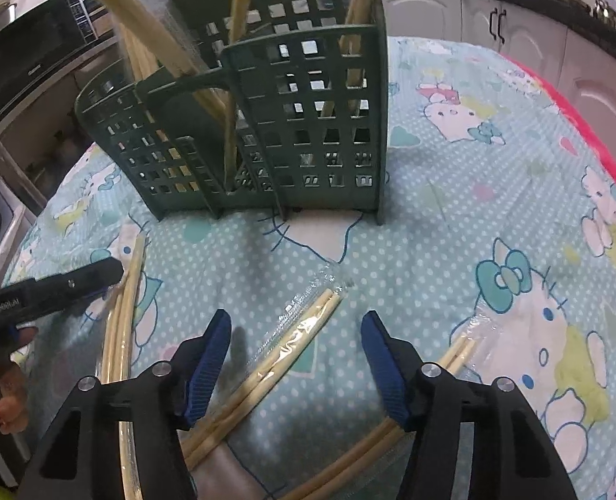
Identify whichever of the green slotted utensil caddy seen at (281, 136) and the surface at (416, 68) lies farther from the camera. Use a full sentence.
Of the green slotted utensil caddy seen at (281, 136) and the surface at (416, 68), the camera is farther from the surface at (416, 68).
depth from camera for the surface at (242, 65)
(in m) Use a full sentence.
The z-distance from the camera to the surface at (242, 65) is 0.088 m.
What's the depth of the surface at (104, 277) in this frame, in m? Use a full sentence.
The surface at (104, 277) sits 0.137 m from the camera.
